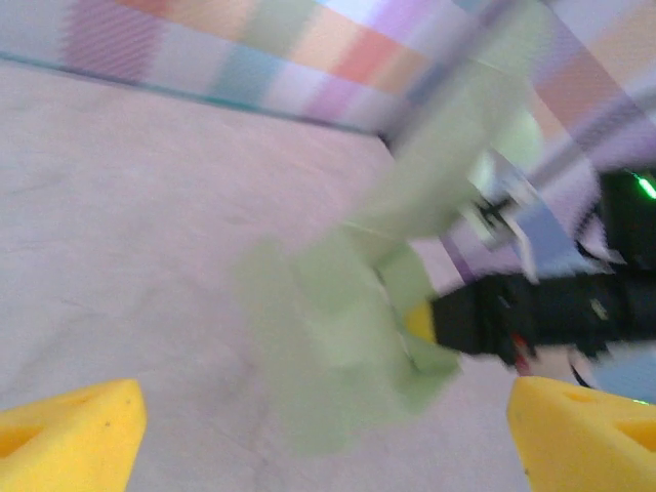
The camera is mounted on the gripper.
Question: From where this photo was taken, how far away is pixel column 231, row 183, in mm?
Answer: About 483 millimeters from the camera.

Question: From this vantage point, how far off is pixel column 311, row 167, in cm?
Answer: 60.4 centimeters, roughly.

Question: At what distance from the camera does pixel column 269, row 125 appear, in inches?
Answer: Approximately 23.5 inches.

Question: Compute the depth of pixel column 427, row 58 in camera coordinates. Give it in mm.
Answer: Looks like 702 millimeters.

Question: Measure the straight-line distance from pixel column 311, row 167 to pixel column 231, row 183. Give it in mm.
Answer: Approximately 158 millimeters.

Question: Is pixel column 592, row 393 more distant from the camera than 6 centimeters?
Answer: yes

